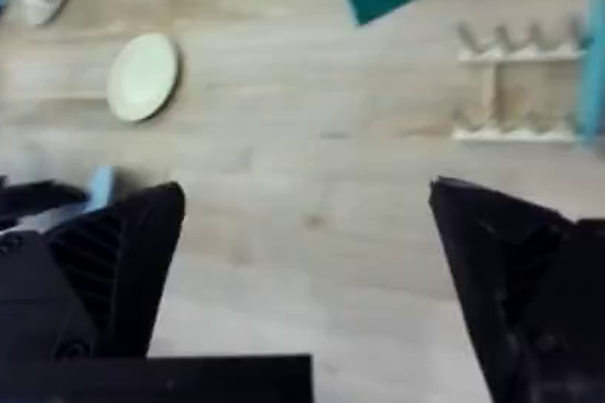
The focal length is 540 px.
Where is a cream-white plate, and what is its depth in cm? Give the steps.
Pixel: (143, 73)
Edge pixels: (122, 119), (163, 36)
Apparent span = sqrt((163 - 122)**2 + (119 - 36)**2) = 93 px
True span ~ 11.5 cm
Depth = focal length * true span / apparent span = 540 * 11.5 / 93 = 66.8 cm
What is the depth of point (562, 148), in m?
0.412
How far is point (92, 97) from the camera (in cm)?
71.7
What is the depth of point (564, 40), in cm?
43.2
